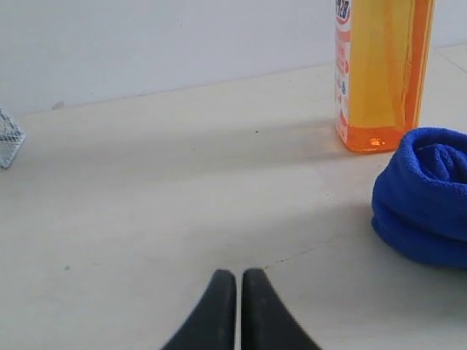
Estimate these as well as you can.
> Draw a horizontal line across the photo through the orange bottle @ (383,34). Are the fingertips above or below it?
In the photo, the fingertips are below the orange bottle @ (383,34).
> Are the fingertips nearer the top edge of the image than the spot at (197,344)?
Yes.
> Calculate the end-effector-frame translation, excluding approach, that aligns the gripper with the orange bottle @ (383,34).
Shift 13 cm to the right and 7 cm up.
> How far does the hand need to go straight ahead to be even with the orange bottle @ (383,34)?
31 cm in the pointing direction.
